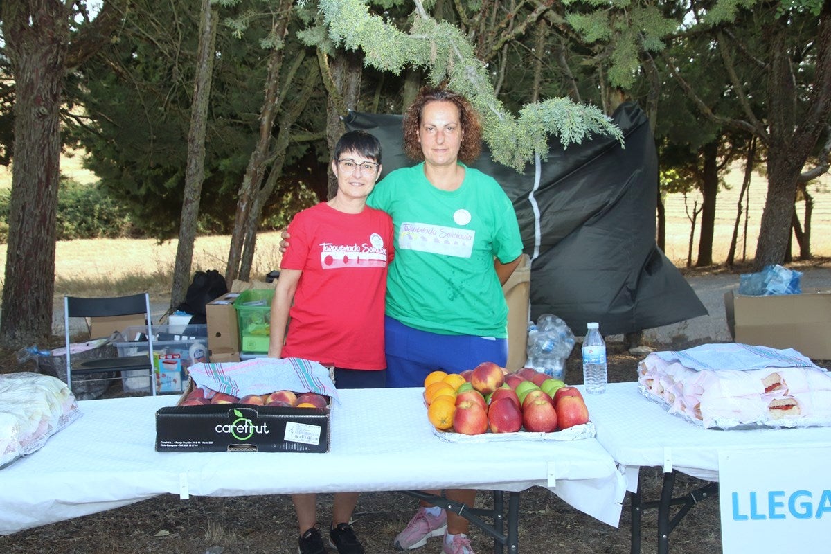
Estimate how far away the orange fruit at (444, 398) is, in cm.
232.6
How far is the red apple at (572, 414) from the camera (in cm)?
224.0
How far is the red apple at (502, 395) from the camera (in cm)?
229.5
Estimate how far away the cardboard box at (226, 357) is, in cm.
575.4
